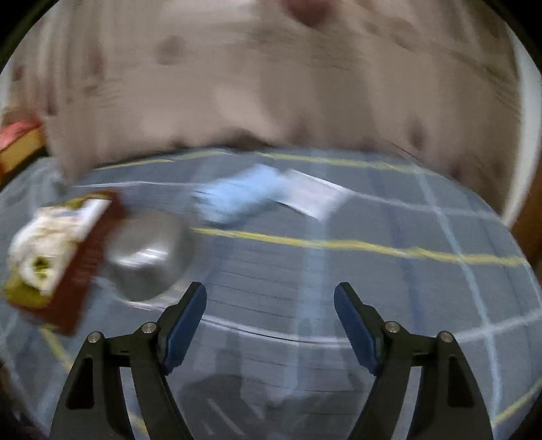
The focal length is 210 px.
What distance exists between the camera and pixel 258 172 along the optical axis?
28.2 centimetres

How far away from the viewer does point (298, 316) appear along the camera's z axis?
0.526ft

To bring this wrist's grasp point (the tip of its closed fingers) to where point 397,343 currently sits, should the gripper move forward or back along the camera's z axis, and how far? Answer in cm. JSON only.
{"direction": "back", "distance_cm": 7.0}

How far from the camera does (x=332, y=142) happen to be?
0.393m

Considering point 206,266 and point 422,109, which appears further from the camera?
point 422,109

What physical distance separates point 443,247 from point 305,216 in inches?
7.78

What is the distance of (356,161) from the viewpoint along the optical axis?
0.367 m

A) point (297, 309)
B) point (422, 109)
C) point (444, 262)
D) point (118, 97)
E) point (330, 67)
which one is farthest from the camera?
point (118, 97)

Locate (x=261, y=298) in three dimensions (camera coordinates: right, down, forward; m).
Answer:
(-0.007, 0.060, 0.176)

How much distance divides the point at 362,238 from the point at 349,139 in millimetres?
253

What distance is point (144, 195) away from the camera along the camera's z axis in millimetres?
329

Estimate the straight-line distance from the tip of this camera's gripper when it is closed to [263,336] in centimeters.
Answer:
5.1

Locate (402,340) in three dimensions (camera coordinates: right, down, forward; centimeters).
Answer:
(5.2, 4.3, 6.1)

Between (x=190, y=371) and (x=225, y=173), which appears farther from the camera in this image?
(x=225, y=173)

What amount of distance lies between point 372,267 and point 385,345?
0.469ft

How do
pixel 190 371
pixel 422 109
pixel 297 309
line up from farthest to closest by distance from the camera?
pixel 422 109 → pixel 297 309 → pixel 190 371

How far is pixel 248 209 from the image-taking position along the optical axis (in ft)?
0.838

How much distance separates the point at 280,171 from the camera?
0.354m

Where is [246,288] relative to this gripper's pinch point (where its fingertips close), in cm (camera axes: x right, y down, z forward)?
(-2.2, 1.8, 5.5)

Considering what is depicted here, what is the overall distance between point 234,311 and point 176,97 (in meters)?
0.454

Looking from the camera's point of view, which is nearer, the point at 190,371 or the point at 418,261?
the point at 190,371

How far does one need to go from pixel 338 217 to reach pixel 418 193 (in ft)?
0.592

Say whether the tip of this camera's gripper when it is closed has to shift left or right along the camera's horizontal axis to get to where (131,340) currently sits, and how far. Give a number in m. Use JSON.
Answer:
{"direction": "left", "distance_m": 0.055}

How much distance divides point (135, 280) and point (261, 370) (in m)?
0.135

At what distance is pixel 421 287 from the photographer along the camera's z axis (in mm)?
167

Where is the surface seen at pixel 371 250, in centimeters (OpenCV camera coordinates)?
(11.2, 2.3, 21.1)

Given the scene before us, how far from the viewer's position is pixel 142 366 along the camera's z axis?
4.9 cm
